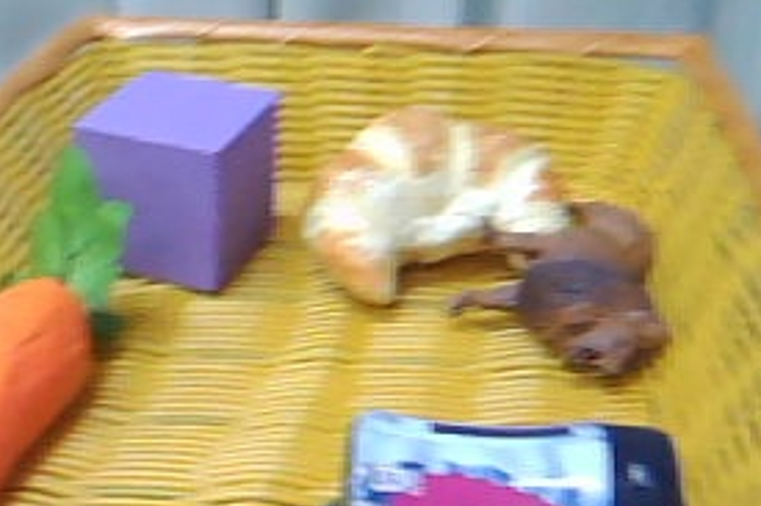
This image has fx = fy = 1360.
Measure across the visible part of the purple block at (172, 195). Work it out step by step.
True span ≈ 8.5 cm
Edge pixels: (168, 281), (179, 74)
Span in pixels = √((179 - 168)² + (281 - 74)²) = 207 px
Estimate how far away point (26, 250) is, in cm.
50.7
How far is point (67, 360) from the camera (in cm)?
42.1
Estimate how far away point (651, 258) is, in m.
0.500
